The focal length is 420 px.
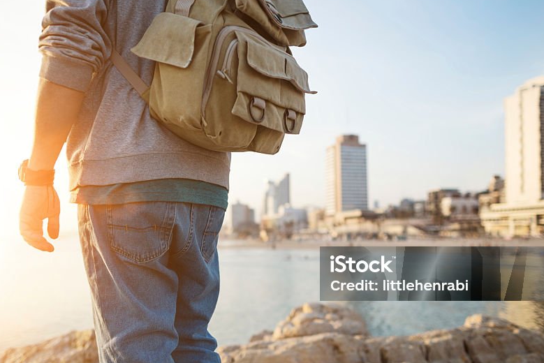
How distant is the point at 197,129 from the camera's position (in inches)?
38.4

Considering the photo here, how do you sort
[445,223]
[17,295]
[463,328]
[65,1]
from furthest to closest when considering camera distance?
[445,223] > [17,295] > [463,328] > [65,1]

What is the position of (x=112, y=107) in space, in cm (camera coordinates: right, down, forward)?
(-39, -18, 102)

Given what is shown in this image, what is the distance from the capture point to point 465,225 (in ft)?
224

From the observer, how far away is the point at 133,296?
96 centimetres

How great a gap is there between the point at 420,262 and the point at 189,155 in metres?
3.91

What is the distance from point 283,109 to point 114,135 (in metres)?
0.45

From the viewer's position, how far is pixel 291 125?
1.22 meters

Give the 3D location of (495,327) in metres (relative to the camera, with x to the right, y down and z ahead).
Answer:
(2.54, 1.66, 4.88)

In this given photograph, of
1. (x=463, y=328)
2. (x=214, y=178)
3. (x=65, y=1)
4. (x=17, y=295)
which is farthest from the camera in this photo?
(x=17, y=295)

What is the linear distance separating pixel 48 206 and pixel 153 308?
14.9 inches

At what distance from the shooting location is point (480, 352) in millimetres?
4539

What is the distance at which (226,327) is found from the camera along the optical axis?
11692 mm

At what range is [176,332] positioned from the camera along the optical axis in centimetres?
103

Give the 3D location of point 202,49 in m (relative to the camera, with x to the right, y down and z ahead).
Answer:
(-0.16, -0.31, 0.98)

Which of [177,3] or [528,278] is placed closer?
[177,3]

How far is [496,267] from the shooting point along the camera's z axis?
4.52 metres

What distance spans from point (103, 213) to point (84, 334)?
3.52 metres

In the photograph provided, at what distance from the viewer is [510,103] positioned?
206ft

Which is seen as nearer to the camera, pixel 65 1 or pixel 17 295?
pixel 65 1

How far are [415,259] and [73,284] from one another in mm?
15822

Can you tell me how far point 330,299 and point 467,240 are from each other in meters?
56.1

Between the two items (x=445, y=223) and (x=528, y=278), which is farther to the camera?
(x=445, y=223)
